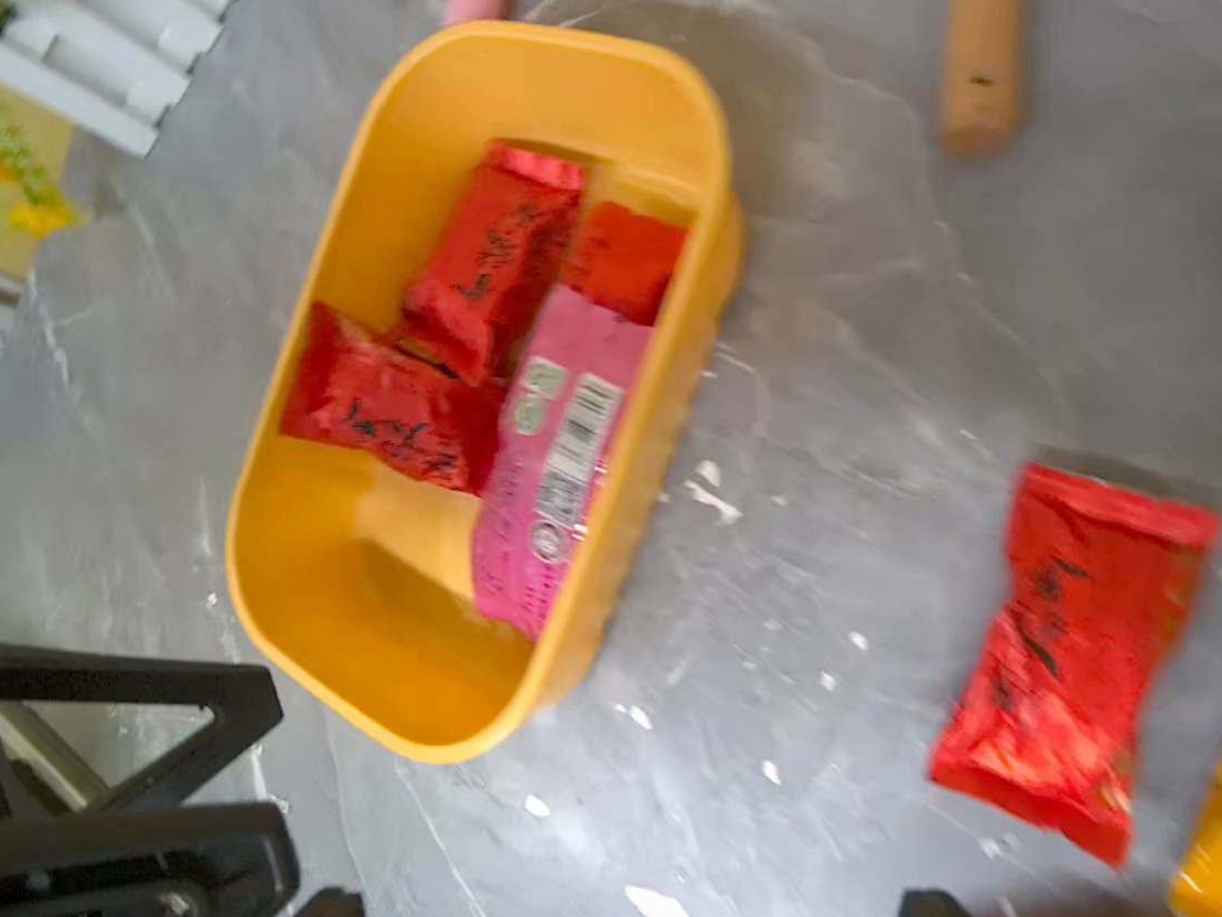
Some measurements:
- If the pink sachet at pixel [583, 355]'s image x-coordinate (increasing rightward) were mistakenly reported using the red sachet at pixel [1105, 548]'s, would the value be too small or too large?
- too large
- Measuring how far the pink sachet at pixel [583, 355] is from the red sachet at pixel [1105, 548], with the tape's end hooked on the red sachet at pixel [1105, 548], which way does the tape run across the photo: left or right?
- left
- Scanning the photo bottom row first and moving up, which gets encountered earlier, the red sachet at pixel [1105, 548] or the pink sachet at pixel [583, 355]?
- the red sachet
